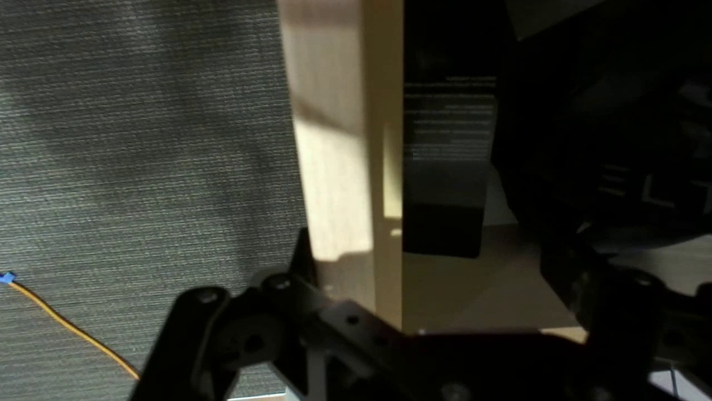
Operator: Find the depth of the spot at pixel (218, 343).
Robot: Estimated at 9.0 cm.
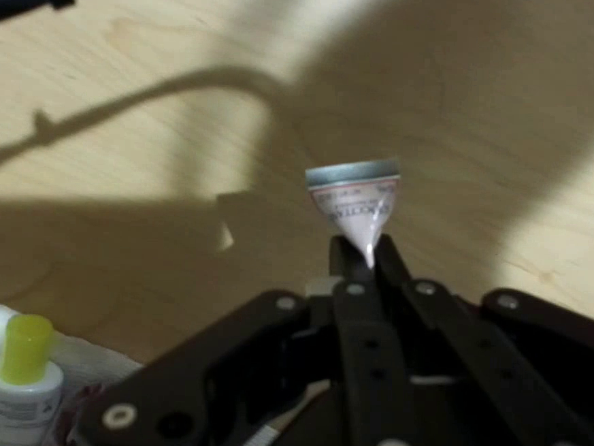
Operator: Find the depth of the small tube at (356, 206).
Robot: Estimated at 15.2 cm.
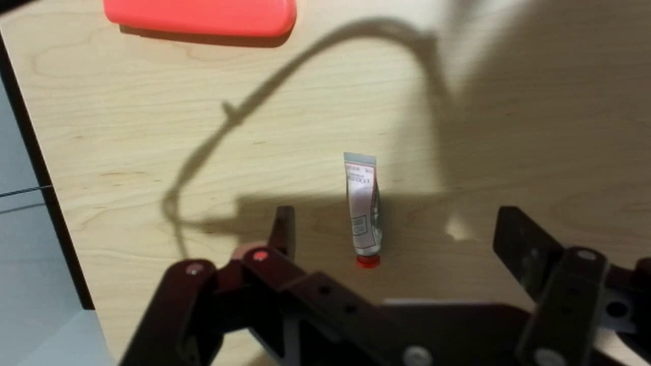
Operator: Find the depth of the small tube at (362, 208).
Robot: Estimated at 24.5 cm.
